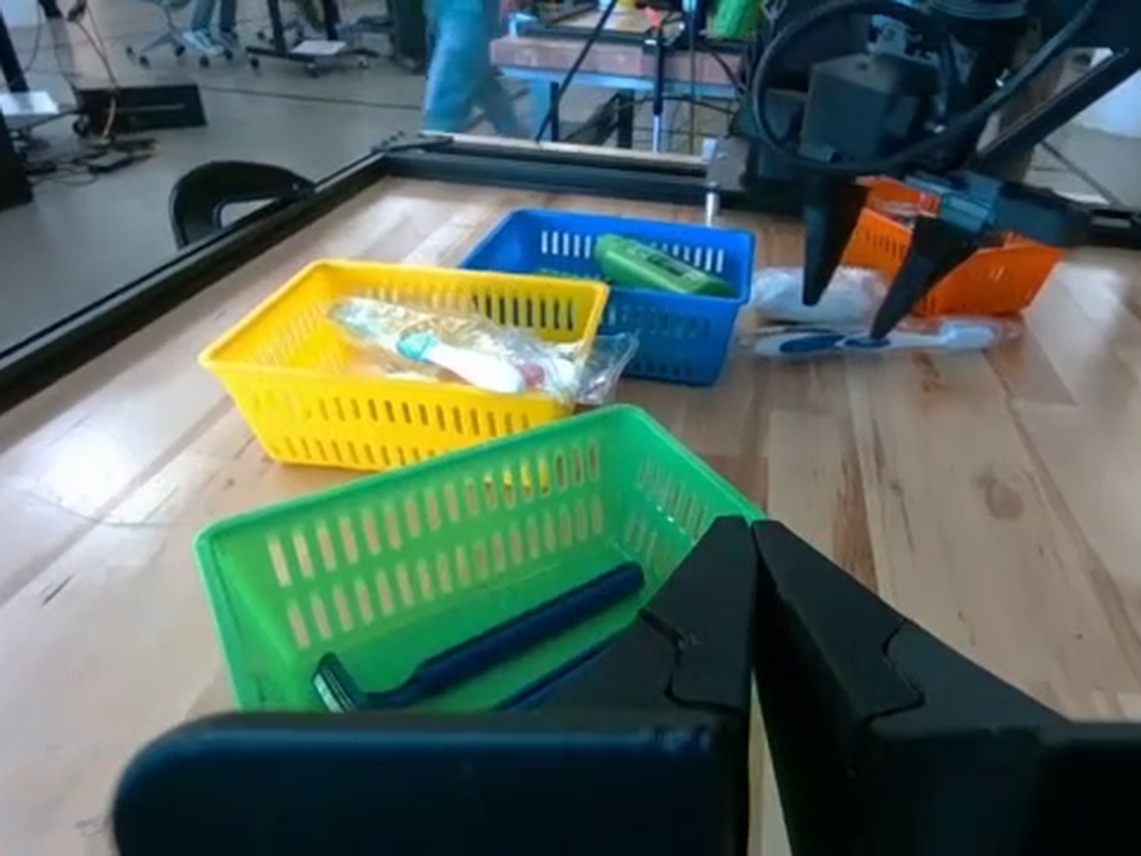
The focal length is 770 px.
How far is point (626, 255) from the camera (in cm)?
45.0
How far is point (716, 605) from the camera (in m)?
0.077
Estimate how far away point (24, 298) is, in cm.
213.7
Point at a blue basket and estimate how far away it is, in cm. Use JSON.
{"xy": [538, 241], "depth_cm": 49.5}
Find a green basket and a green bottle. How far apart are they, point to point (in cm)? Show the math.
Green basket: pixel (374, 569), depth ≈ 25.6 cm
Green bottle: pixel (638, 265), depth ≈ 44.1 cm
Gap in the image plane ≈ 16.2 cm
Depth gap = 44.1 − 25.6 = 18.5 cm
Straight-line distance = √(gap in the image plane² + depth gap²) = √(16.2² + 18.5²) = 24.6 cm
